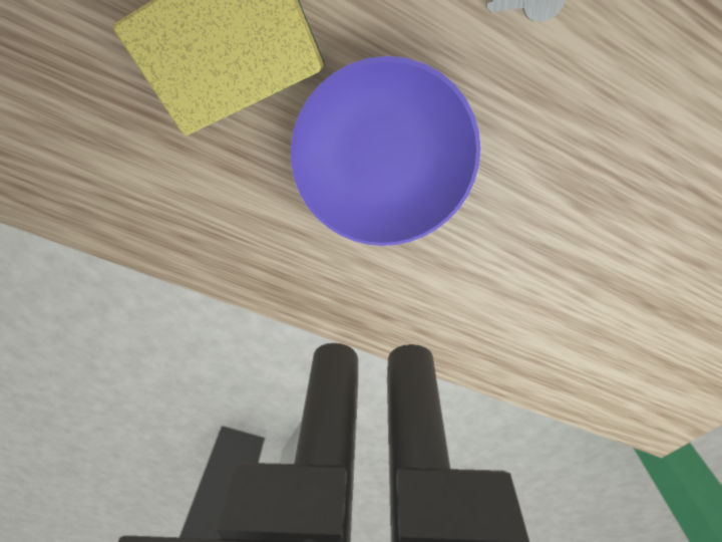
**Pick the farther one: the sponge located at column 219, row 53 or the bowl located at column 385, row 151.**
bowl

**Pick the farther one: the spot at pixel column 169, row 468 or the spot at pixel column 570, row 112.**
spot at pixel column 169, row 468

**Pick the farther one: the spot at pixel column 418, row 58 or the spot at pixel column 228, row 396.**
spot at pixel column 228, row 396

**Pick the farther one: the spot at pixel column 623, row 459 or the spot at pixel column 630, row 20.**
spot at pixel column 623, row 459

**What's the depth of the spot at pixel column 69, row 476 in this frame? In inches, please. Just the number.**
81

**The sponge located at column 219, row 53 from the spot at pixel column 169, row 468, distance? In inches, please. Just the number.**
91

